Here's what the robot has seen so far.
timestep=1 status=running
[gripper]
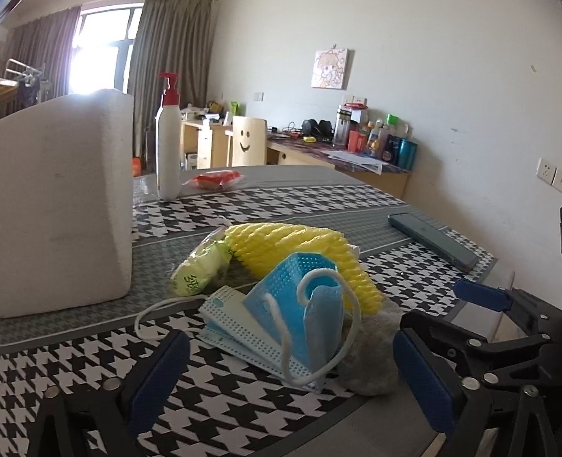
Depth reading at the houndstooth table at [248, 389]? 124 millimeters
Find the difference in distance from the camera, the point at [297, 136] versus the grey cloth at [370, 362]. 1251 millimeters
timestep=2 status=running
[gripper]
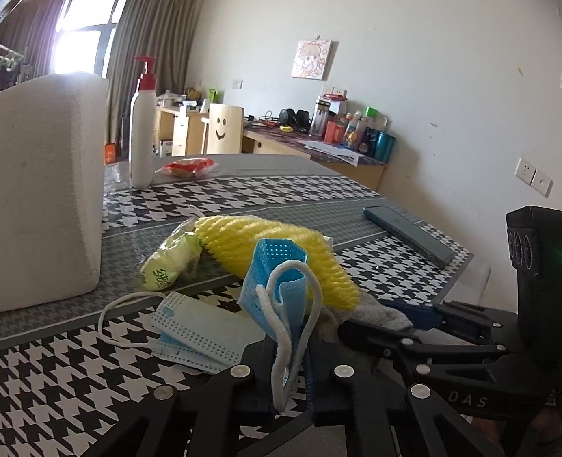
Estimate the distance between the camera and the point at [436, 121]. 919 millimeters
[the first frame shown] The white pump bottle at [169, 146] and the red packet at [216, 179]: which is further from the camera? the red packet
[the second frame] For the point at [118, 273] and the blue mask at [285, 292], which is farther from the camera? the point at [118, 273]
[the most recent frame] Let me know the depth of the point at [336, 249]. 282 millimeters
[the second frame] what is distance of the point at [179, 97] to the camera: 2413 millimeters
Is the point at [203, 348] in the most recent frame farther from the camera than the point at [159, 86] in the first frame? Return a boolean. false
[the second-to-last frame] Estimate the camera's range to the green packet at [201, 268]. 179 millimeters
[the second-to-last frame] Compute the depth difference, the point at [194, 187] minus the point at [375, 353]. 287 millimeters
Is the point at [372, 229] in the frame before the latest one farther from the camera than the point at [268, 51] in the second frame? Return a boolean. false
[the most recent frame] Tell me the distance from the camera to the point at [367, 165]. 963 millimeters
